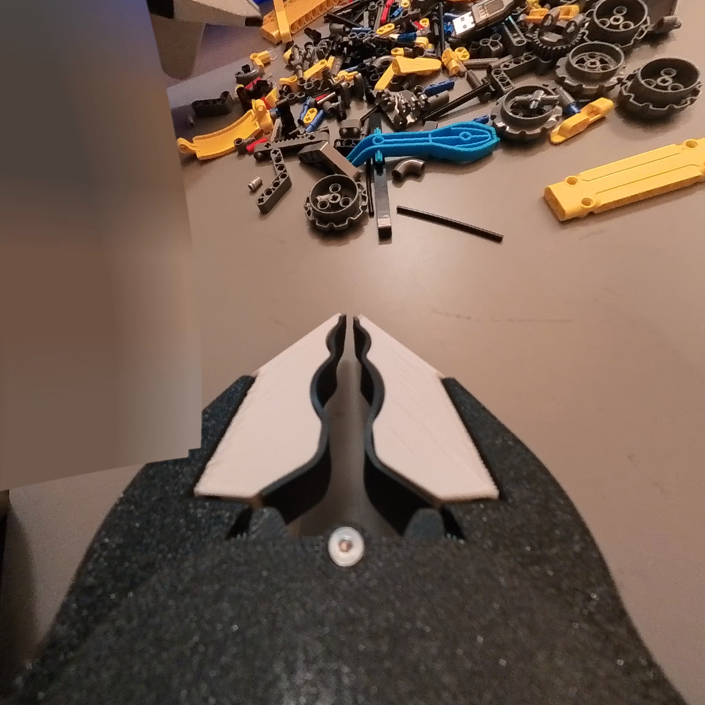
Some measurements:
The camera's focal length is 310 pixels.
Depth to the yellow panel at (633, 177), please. Roughly 16.7 centimetres.
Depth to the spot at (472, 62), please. Roughly 22.0 centimetres.
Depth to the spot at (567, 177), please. Roughly 17.3 centimetres.
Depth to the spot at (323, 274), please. Roughly 18.8 centimetres.
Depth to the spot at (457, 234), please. Roughly 18.2 centimetres.
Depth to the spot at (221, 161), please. Roughly 23.4 centimetres.
